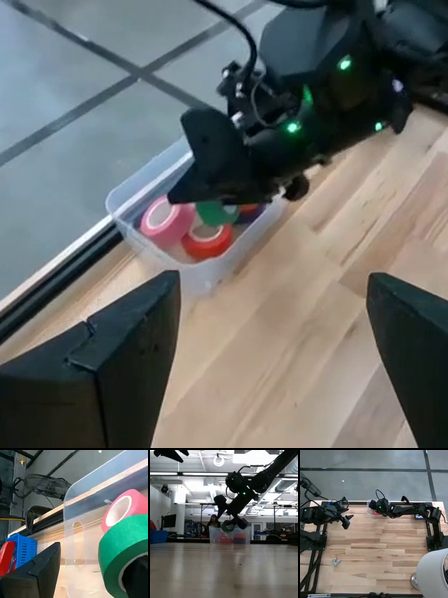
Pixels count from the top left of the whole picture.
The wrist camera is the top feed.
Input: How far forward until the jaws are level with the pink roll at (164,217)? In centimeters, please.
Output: About 35.7 centimeters.
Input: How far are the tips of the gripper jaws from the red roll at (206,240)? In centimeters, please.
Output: About 36.3 centimeters.
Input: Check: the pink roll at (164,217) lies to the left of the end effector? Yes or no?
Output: Yes.
